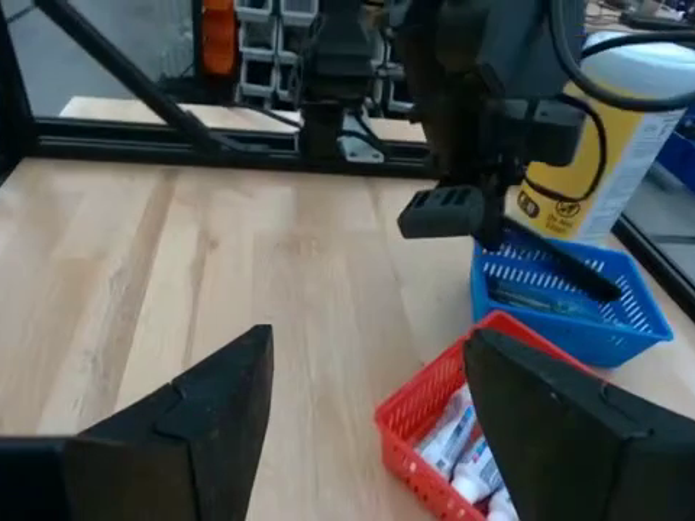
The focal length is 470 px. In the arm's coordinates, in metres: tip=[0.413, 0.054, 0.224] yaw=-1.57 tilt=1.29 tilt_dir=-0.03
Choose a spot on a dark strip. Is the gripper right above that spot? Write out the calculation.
Dark strip: at (582, 275)
Going straight down, the gripper lands: below the picture
Gap right in the picture ≈ 0.257 m
Gap up in the picture ≈ 0.277 m
Picture right, in the arm's axes = (cos(yaw), sin(yaw)) = (cos(-1.57), sin(-1.57)) = (0.001, -1.000)
Picture up, in the arm's axes = (-sin(yaw), cos(yaw)) = (1.000, 0.001)
Move = gap right * picture right + gap up * picture up = 0.257 * (0.001, -1.000) + 0.277 * (1.000, 0.001) = (0.277, -0.257) m
Target = tip + move = (0.413, 0.054) + (0.277, -0.257) = (0.690, -0.203) m
Distance to move = sqrt(0.277^2 + (-0.257)^2) = 0.378 m
Lined up (within 0.02 m)? 0.378 >= 0.02, so no
